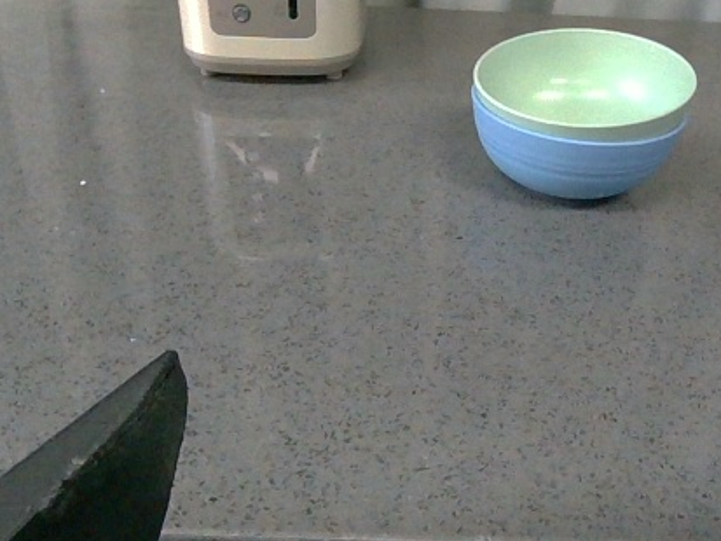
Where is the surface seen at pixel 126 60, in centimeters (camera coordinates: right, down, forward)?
(-21.5, -19.5, 64.6)

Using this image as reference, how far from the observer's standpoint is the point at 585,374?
0.307 m

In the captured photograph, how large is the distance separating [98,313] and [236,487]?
0.130 meters

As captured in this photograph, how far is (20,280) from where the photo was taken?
0.366 meters

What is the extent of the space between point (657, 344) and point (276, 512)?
0.621 ft

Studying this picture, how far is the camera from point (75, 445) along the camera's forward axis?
0.263 feet

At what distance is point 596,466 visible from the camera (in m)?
0.266

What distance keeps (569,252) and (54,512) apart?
349 mm

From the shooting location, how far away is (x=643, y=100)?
0.453 meters

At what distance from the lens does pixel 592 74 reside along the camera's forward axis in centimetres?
47.1

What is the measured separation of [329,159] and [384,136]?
0.056 m

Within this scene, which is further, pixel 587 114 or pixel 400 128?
pixel 400 128

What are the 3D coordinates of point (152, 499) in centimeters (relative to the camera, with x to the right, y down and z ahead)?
(-2.6, 2.9, 9.2)

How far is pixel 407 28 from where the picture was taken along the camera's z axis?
742 millimetres

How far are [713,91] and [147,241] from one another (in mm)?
507

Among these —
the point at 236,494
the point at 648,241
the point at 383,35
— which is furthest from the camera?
the point at 383,35

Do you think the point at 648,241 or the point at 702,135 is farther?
the point at 702,135

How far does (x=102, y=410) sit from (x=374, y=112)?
48.5 centimetres

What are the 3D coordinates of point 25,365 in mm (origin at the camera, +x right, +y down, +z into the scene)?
(-146, 41, 315)

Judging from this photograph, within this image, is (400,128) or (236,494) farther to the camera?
(400,128)

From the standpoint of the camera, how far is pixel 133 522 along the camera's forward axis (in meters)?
0.087

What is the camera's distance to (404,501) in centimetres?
25.6

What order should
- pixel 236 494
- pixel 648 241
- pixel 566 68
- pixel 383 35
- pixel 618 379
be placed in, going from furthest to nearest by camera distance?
1. pixel 383 35
2. pixel 566 68
3. pixel 648 241
4. pixel 618 379
5. pixel 236 494
